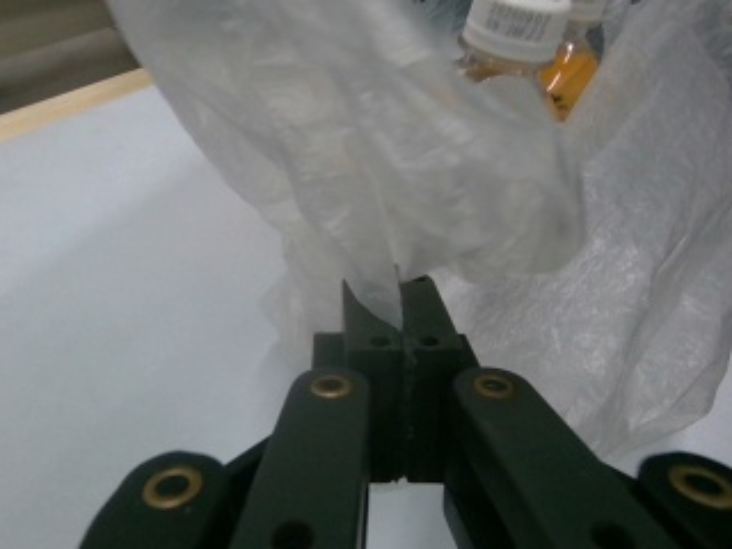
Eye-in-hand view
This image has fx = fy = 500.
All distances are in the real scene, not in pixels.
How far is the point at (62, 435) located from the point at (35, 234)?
13.5 cm
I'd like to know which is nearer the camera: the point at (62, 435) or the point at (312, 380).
the point at (312, 380)
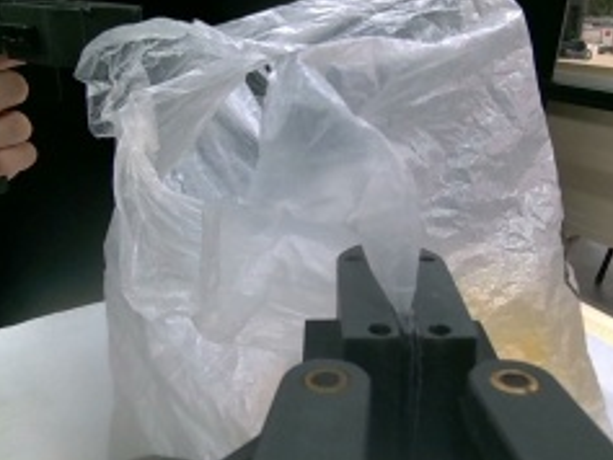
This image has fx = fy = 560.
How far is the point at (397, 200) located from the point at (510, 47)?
7.2 cm
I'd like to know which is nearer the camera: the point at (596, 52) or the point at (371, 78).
the point at (371, 78)
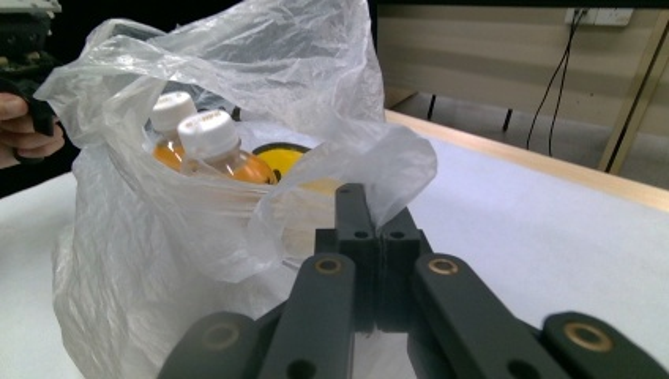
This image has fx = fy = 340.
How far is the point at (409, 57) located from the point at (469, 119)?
60.8 cm
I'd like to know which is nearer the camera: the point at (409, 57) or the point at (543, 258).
the point at (543, 258)
